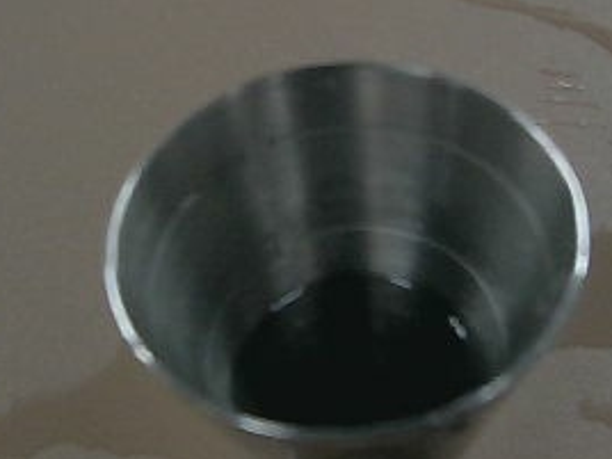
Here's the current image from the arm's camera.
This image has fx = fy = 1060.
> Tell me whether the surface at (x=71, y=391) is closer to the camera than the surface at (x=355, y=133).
no
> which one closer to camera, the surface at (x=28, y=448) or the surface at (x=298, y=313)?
surface at (x=298, y=313)
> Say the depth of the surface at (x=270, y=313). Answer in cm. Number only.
13.5
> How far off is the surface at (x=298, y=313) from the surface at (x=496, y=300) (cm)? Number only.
2.6
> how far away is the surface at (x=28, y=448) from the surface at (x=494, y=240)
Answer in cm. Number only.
13.7
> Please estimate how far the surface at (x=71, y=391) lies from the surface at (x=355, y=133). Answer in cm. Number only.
13.0
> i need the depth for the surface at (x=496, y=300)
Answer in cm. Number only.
12.3
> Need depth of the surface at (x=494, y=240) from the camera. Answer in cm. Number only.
12.1
